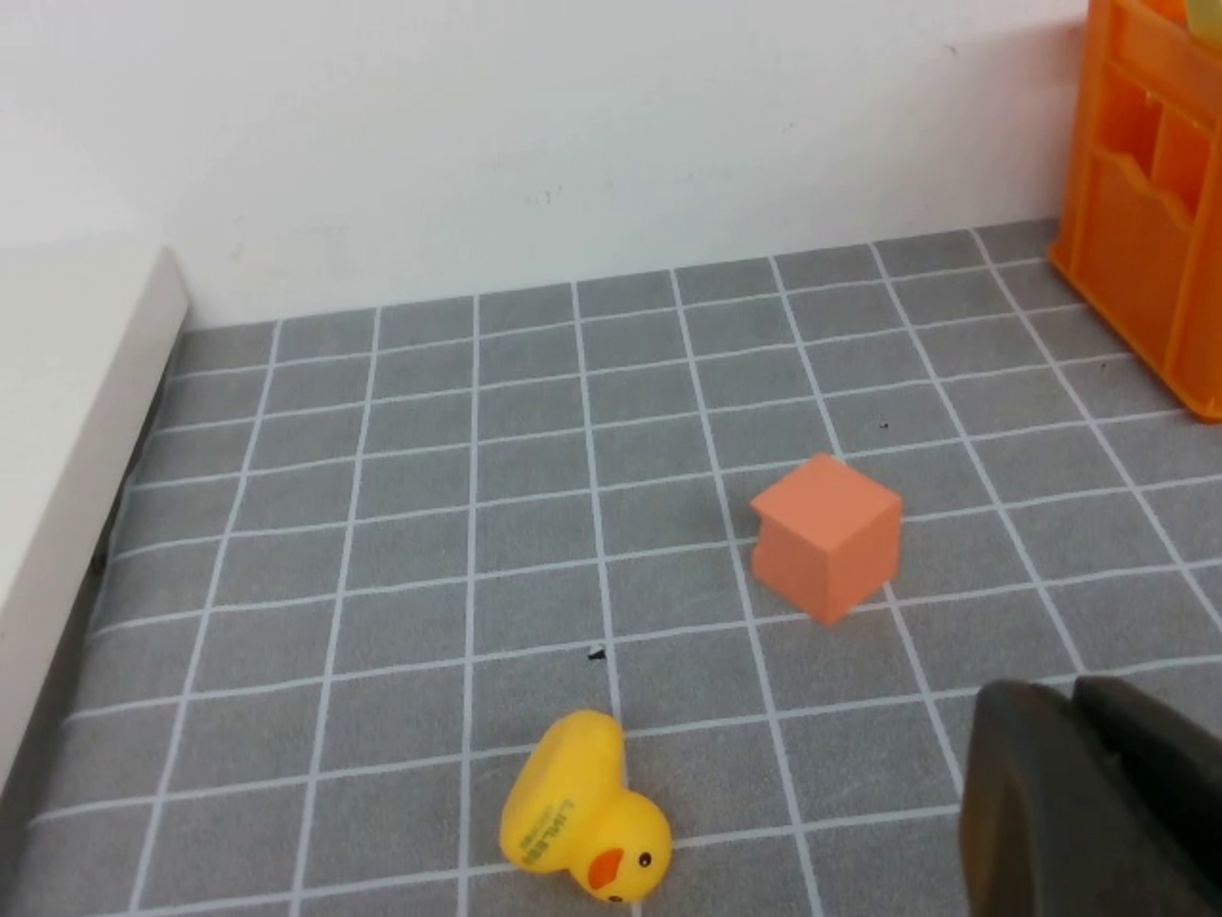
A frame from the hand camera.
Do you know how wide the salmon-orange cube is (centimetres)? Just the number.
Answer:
5.7
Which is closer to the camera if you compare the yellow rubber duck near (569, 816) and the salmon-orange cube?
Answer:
yellow rubber duck
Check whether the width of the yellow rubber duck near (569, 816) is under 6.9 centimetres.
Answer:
yes
